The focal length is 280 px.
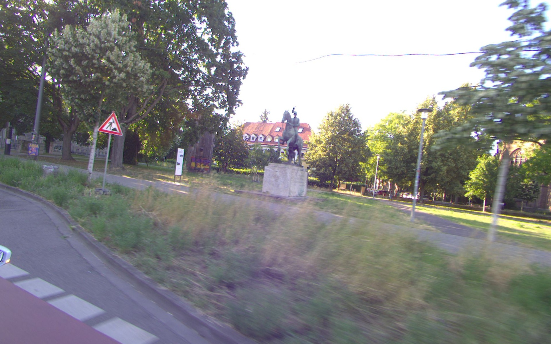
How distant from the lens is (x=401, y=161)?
3440 centimetres

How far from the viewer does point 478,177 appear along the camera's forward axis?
125 feet

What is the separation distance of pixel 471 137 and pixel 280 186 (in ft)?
34.7

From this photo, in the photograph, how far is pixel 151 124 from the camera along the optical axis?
26761 millimetres

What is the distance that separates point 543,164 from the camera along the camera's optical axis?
2897cm

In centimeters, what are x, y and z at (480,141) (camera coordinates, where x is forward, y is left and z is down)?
(595, -428, -78)

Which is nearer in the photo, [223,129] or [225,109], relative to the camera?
[225,109]

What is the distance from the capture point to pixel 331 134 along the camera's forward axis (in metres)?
38.0

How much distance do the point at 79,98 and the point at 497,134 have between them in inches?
511

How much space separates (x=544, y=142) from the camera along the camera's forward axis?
5.04 meters

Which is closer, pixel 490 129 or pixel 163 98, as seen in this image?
pixel 490 129

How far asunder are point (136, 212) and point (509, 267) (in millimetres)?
7979

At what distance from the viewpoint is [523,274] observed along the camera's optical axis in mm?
5122

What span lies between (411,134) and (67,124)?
37514 mm

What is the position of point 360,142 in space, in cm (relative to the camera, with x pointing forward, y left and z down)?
(3779, -1114, -472)

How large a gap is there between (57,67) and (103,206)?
6928 millimetres

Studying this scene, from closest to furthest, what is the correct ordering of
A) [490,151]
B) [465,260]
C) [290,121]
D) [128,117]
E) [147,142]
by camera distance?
[465,260], [490,151], [290,121], [128,117], [147,142]

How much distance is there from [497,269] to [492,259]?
0.19 meters

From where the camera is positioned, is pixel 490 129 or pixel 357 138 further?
pixel 357 138

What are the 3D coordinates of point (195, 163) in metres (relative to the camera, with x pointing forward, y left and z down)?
(38.77, 11.16, -2.09)

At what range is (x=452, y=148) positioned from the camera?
6.49 m

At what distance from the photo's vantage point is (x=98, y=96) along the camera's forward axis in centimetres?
1065

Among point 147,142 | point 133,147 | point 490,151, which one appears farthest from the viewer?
point 133,147
